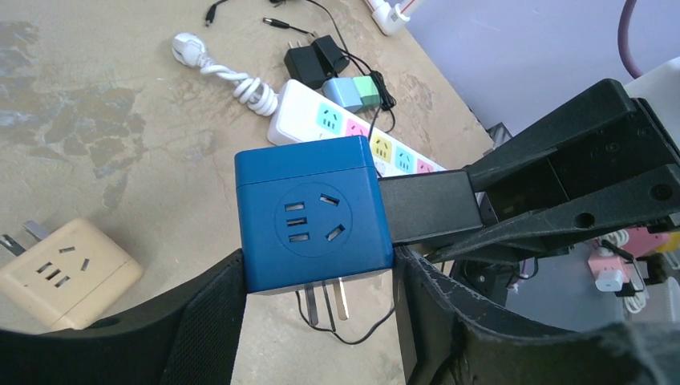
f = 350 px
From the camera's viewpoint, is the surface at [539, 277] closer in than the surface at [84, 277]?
No
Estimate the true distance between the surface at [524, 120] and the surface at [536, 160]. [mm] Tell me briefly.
617 mm
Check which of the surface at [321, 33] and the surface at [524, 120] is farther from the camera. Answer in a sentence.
It would be the surface at [524, 120].
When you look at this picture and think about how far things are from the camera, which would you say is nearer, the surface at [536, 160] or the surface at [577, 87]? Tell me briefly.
The surface at [536, 160], by the look of it.
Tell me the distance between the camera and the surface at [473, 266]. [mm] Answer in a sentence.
The depth is 534 mm.
